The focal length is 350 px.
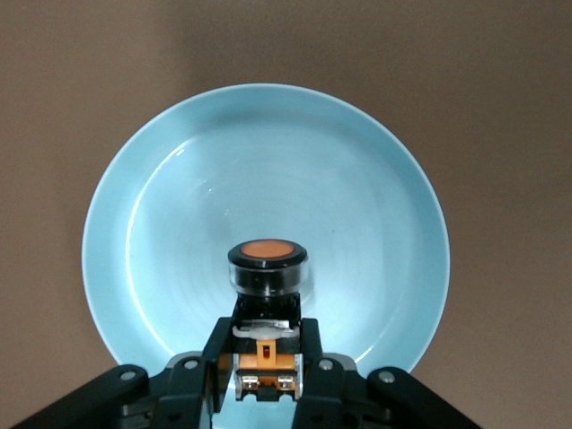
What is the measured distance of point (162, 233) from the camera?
186 mm

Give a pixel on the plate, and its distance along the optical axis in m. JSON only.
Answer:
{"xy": [268, 160], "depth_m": 0.178}

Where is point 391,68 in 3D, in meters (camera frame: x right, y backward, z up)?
(0.054, -0.177, 0.074)

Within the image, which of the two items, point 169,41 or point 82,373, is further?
point 82,373

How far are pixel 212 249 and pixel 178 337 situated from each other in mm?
55

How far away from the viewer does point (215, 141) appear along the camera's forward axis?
0.177 m

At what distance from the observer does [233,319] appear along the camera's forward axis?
140mm

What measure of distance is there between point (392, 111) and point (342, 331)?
12.2 centimetres

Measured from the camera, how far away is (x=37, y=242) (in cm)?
19.6

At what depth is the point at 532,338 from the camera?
19.7 cm

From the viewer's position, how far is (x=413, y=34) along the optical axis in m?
0.174

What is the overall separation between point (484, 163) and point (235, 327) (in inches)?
5.95

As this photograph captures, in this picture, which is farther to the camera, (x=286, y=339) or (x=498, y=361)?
(x=498, y=361)

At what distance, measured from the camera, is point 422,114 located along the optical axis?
0.180m

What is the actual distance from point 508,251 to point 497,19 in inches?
4.74

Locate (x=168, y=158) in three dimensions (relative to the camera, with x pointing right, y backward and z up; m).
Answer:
(-0.060, -0.177, 0.028)

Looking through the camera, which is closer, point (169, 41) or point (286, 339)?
point (286, 339)

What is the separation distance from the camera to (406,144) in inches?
7.19
